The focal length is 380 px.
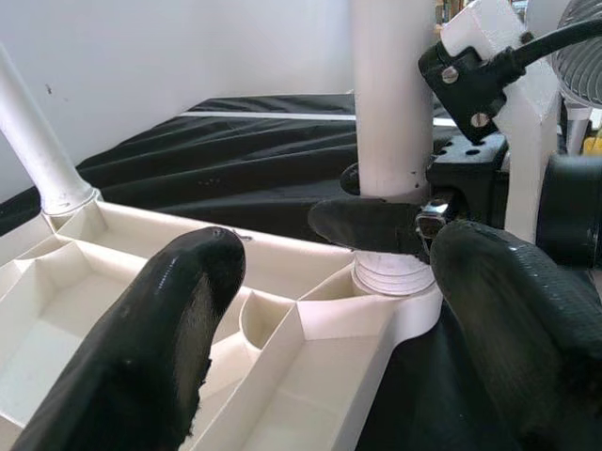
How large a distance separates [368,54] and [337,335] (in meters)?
0.163

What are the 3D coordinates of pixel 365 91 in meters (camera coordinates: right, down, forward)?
(0.030, -0.065, 0.187)

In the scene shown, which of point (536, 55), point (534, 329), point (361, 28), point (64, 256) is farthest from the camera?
point (64, 256)

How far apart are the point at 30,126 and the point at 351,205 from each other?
0.953ft

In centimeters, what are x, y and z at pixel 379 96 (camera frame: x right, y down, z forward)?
(3.5, -6.1, 18.3)

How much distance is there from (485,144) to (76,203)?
1.114 ft

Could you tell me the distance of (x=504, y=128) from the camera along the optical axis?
5.64 inches

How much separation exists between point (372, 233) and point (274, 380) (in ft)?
0.336

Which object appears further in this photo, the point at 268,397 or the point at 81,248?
the point at 81,248

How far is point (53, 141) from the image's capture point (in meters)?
0.334

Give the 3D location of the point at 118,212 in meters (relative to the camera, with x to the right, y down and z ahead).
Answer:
(-0.179, -0.013, 0.375)

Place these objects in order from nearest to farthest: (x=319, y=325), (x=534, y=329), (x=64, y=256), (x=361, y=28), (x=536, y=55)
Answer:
(x=534, y=329), (x=536, y=55), (x=361, y=28), (x=319, y=325), (x=64, y=256)

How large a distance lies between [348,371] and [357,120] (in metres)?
0.141

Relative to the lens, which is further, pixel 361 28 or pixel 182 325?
pixel 361 28

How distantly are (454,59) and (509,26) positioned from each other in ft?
0.068

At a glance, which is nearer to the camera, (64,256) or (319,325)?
(319,325)

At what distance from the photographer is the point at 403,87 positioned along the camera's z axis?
0.177 m

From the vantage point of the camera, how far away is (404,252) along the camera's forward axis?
187mm

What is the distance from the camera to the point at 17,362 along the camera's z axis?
290mm

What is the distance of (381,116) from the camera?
186mm

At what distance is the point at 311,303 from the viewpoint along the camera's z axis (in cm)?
23.9

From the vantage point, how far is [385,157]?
7.61 inches

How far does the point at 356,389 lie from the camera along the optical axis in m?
0.217
